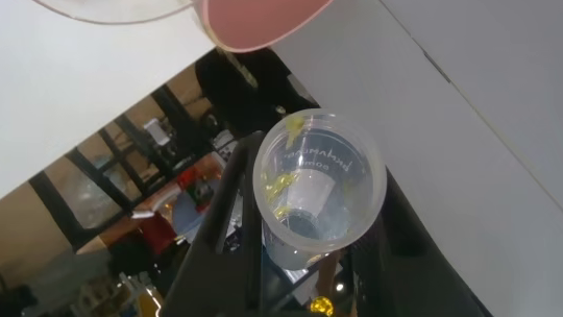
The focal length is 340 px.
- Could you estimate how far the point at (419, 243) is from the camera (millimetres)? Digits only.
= 82
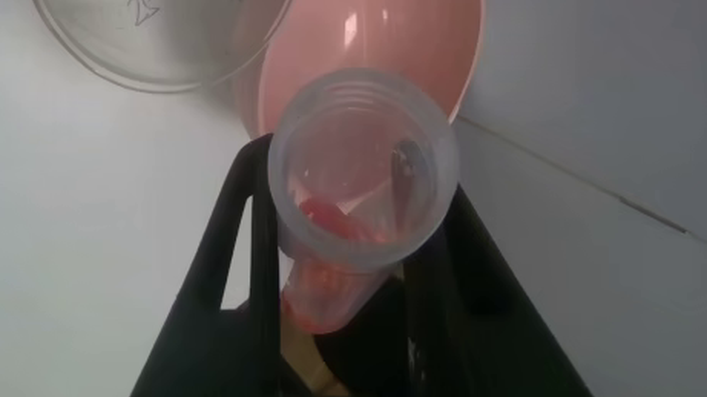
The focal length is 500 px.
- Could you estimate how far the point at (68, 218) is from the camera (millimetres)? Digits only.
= 250
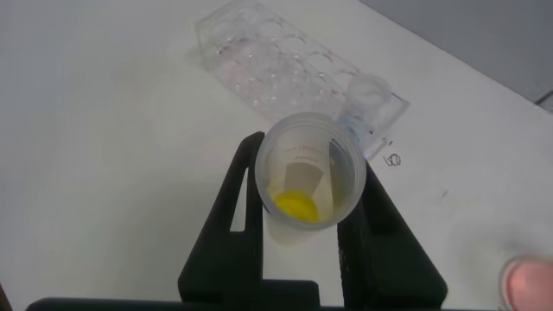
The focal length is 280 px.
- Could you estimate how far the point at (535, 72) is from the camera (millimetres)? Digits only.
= 329
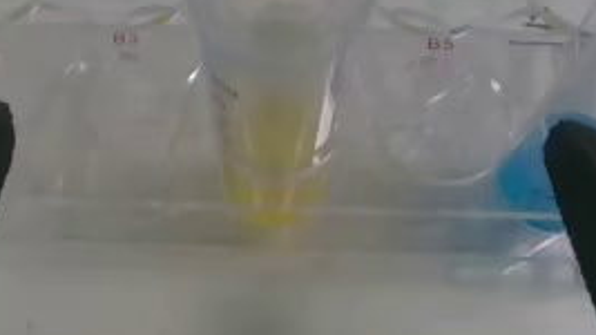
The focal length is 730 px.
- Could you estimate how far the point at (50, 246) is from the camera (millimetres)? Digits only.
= 221
